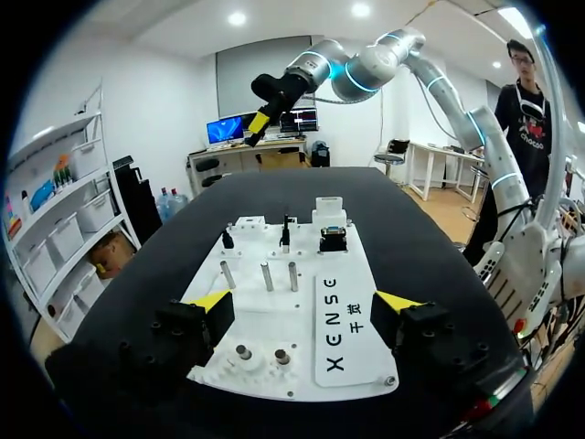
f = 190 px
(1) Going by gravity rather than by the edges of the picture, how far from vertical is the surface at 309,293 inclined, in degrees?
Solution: about 87 degrees
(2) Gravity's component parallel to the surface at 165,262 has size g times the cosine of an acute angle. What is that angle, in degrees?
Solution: about 90 degrees
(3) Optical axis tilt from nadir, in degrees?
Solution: about 63 degrees
